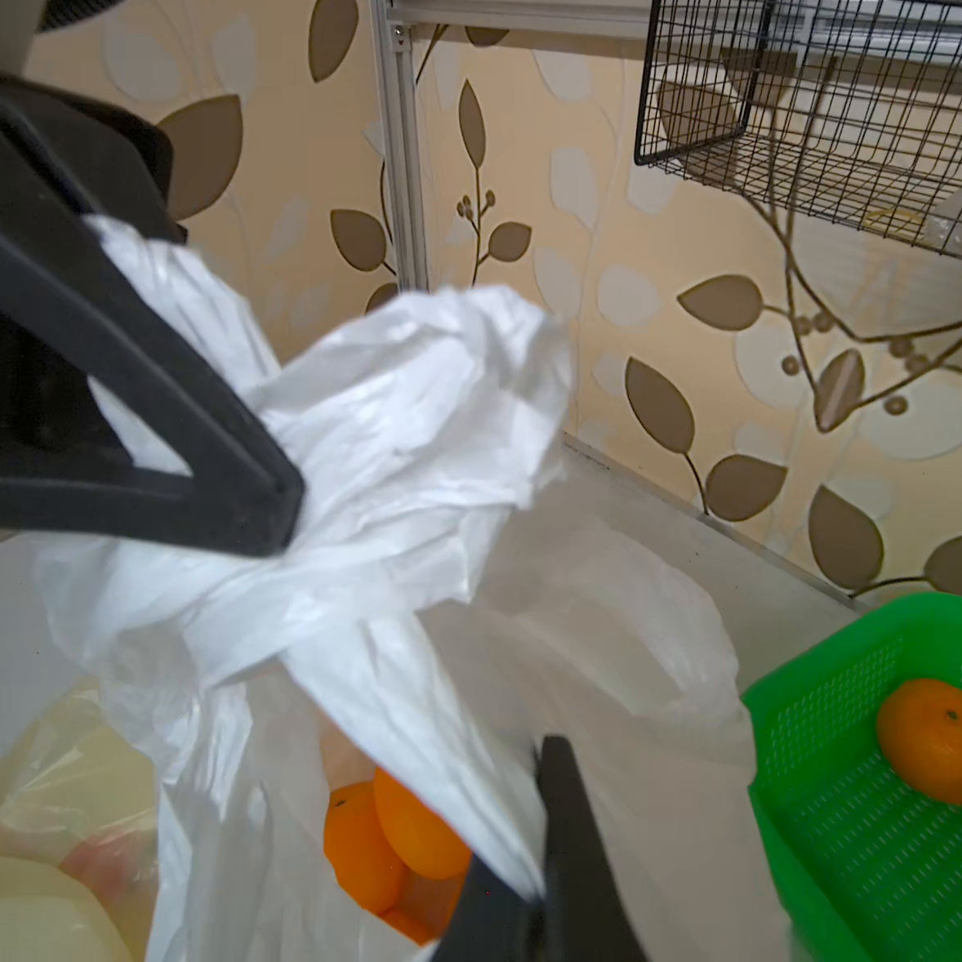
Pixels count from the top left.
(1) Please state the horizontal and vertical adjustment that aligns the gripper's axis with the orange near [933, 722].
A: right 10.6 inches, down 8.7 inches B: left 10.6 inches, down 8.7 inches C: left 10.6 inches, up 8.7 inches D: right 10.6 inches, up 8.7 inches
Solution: A
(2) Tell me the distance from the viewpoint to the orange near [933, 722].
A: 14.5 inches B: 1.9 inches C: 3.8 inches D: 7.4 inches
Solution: A
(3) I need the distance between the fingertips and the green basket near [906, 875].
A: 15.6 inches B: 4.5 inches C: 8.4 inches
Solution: A
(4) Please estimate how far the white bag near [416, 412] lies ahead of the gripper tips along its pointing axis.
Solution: 0.5 inches.
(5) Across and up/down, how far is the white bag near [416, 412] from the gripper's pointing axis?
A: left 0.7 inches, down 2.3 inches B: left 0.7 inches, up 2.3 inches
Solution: B
